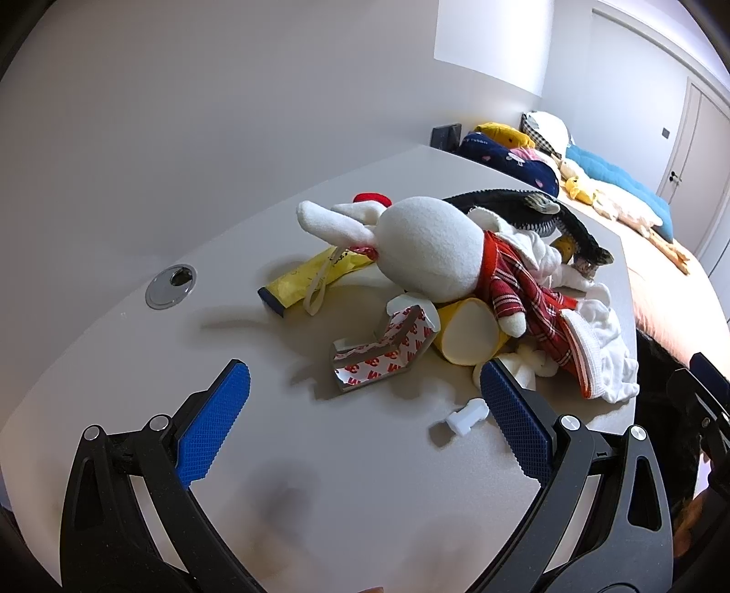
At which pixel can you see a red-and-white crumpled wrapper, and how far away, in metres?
(383, 351), 0.199 metres

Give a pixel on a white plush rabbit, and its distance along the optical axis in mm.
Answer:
(429, 256), 173 mm

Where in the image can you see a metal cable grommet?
(171, 285)

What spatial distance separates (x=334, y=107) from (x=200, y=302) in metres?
0.32

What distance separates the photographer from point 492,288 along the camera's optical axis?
0.17 meters

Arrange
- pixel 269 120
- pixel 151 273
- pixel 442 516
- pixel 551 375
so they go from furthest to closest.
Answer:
1. pixel 269 120
2. pixel 151 273
3. pixel 551 375
4. pixel 442 516

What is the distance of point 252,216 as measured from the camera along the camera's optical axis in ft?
1.12

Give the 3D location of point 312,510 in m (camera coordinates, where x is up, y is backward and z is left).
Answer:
(-0.133, -0.130, 0.033)

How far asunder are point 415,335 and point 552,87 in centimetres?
318.4

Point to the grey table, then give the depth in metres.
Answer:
(319, 479), 0.144 metres

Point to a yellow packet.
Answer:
(315, 278)

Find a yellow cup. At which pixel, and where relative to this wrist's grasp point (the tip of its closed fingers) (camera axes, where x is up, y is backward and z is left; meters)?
[470,330], offset (0.007, -0.056, -0.072)

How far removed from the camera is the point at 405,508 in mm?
133

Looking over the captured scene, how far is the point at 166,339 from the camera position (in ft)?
0.67

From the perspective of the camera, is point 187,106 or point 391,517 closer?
point 391,517

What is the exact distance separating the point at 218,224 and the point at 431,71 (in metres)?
0.53

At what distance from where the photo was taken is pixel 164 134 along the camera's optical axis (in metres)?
0.19

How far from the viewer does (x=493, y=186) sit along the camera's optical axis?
0.46 m

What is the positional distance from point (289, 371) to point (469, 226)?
0.16m

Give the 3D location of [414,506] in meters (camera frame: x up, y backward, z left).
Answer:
(-0.132, -0.134, -0.029)

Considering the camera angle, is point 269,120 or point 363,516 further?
point 269,120

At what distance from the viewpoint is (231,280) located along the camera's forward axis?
0.851 ft

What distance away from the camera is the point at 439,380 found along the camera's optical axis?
19.8 cm
